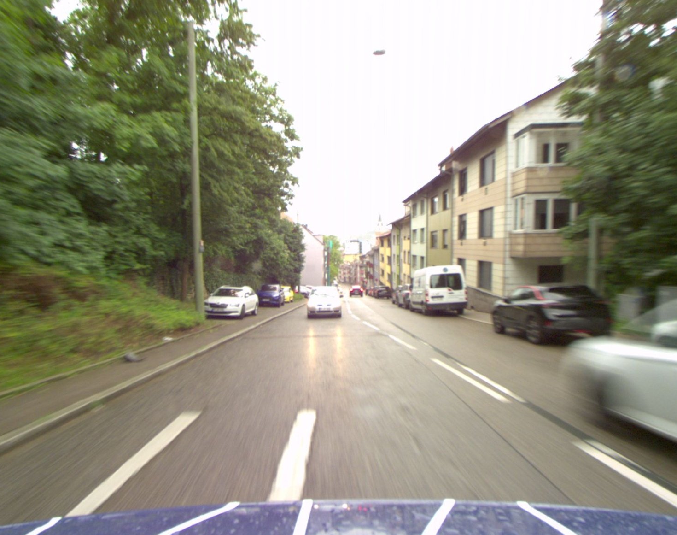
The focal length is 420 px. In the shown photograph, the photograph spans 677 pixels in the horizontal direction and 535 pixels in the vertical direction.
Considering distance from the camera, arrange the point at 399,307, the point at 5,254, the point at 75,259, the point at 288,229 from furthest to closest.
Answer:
the point at 288,229
the point at 399,307
the point at 75,259
the point at 5,254

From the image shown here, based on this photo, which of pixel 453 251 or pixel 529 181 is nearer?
pixel 529 181

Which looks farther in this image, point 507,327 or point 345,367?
point 507,327

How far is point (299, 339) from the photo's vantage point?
41.7ft

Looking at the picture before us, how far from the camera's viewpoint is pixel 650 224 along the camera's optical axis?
39.4 ft

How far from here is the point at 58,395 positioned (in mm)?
5946

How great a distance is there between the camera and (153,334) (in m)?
10.8

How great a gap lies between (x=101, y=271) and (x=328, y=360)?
6.55 m

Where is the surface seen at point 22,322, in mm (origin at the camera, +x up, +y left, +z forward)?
(-1019, 5904, 7357)

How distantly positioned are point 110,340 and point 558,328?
10147 mm

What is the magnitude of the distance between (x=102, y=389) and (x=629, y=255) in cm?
1309

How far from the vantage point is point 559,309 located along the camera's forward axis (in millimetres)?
10371

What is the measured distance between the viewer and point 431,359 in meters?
9.21

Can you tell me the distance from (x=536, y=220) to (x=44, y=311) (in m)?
19.1

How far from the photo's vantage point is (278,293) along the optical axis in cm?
2942

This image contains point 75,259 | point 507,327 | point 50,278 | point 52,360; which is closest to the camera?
point 52,360

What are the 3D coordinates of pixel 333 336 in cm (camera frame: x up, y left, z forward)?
(-227, 21, 1370)

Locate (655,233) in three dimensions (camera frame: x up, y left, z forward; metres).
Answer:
(0.80, -7.73, 11.00)

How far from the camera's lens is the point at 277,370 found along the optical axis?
827 centimetres

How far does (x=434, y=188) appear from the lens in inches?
1397

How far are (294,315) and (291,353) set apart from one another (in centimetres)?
1291

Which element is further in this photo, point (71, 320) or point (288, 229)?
point (288, 229)

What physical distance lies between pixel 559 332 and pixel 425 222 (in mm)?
28758
